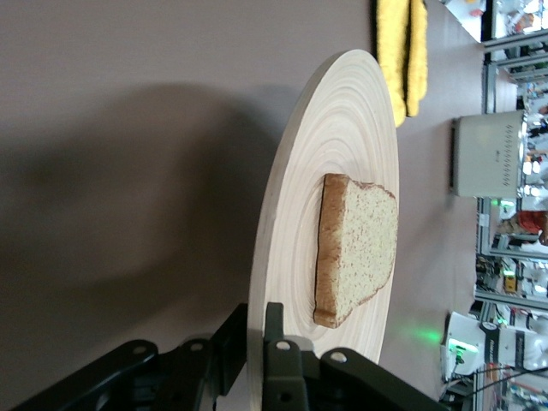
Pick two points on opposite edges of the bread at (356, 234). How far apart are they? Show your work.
Real size ≈ 9.5 cm
Edges: (351, 311), (361, 182)
Size in the image = √((361 − 351)² + (311 − 182)²) = 129 px
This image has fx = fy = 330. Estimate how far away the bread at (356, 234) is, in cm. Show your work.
Depth = focal length × real size ÷ size in the image = 330 × 9.5 ÷ 129 = 24.3 cm
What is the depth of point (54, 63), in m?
0.172
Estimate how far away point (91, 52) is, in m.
0.186
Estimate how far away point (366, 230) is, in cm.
25.3
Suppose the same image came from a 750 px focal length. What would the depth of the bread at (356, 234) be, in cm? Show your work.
Depth = focal length × real size ÷ size in the image = 750 × 9.5 ÷ 129 = 55.2 cm
